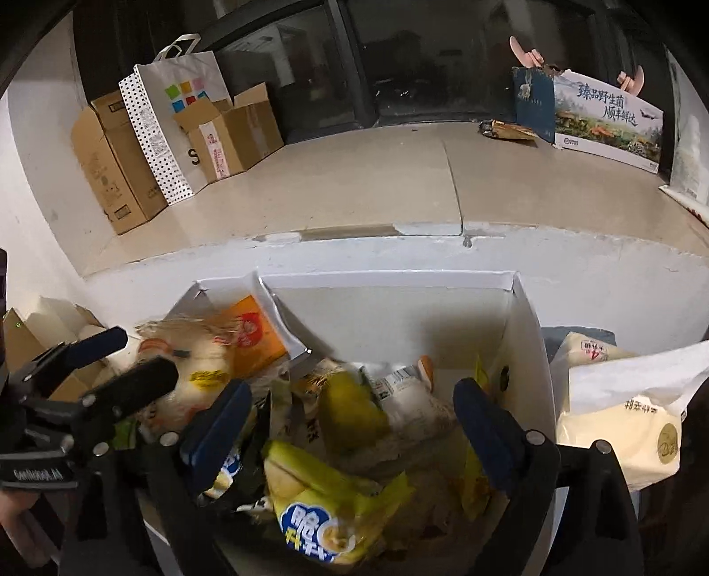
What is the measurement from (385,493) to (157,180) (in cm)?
75.9

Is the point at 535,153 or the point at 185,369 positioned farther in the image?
the point at 535,153

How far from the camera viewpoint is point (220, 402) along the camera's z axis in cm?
8.7

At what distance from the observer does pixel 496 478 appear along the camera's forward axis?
0.205 feet

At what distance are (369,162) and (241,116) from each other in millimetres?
388

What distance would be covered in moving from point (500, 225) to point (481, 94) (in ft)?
1.86

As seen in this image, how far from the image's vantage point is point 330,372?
0.25 metres

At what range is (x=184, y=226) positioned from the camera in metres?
0.37

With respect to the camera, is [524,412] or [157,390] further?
[524,412]

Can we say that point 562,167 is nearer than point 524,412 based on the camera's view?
No

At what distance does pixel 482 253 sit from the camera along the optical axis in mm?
199

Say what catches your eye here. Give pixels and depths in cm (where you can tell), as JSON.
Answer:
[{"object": "white cardboard box", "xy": [527, 319], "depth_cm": 13.4}, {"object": "yellow snack bag", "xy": [319, 500], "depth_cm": 11.4}, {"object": "cream package", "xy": [621, 434]}]

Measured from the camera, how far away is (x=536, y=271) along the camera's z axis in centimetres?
19.2

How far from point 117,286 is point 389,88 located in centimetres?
78.5

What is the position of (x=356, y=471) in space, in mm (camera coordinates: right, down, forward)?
(5, 116, 168)

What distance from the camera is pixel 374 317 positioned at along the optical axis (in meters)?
0.21

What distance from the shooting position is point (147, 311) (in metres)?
0.45

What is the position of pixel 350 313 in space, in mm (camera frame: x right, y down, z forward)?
(1, 5, 214)
